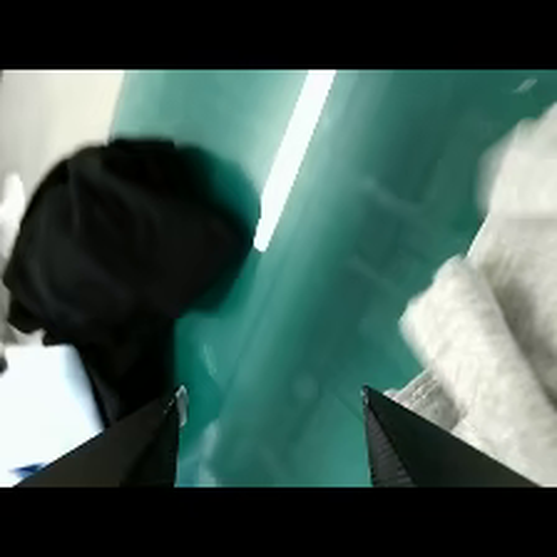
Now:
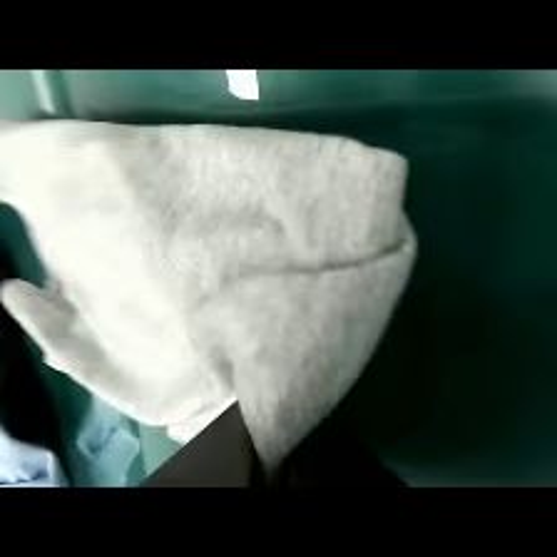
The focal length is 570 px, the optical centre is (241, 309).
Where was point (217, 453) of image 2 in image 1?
on the gripper
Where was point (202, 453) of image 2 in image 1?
on the gripper
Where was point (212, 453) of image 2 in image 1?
on the gripper
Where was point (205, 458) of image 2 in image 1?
on the gripper
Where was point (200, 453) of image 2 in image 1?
on the gripper
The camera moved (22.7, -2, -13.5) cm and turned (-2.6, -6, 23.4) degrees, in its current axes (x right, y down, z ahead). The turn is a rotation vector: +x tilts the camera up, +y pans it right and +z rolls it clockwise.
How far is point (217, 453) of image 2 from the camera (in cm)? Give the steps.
Match in image 1: it moves with the camera, so can't triangulate
Depth ≈ 14.2 cm
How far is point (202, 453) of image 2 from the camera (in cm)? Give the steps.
Match in image 1: it moves with the camera, so can't triangulate
Depth ≈ 14.2 cm
